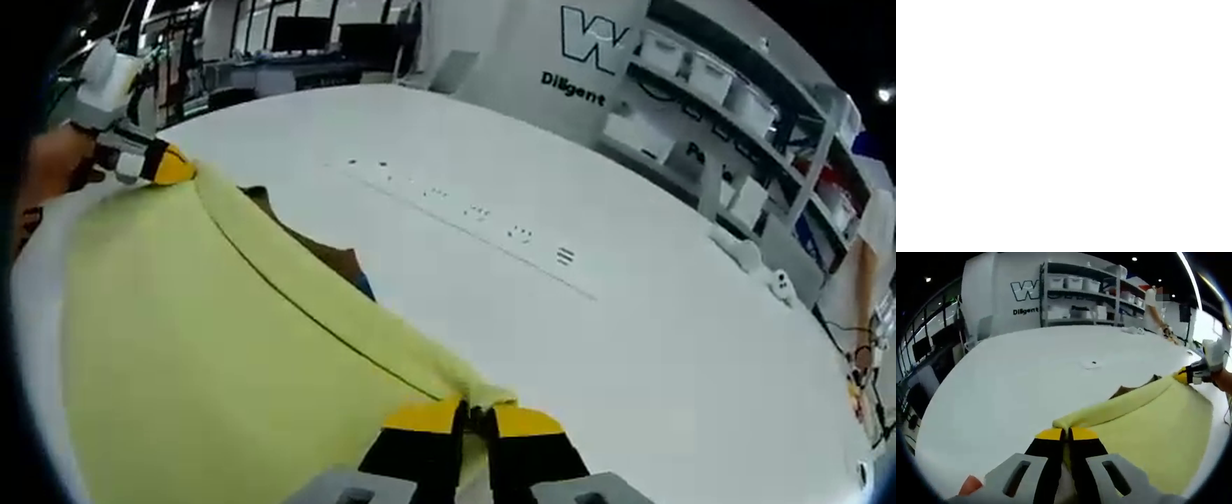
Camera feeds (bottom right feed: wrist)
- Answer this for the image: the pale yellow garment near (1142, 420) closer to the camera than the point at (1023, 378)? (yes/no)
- yes
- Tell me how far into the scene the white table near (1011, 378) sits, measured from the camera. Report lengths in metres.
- The camera is 0.213 m from the white table near (1011, 378).
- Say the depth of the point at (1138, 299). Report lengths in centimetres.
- 184.2 cm from the camera.
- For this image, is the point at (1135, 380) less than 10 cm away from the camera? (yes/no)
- no
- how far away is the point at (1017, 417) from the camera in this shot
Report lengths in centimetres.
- 13.6 cm or so.
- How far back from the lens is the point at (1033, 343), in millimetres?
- The depth is 404 mm.
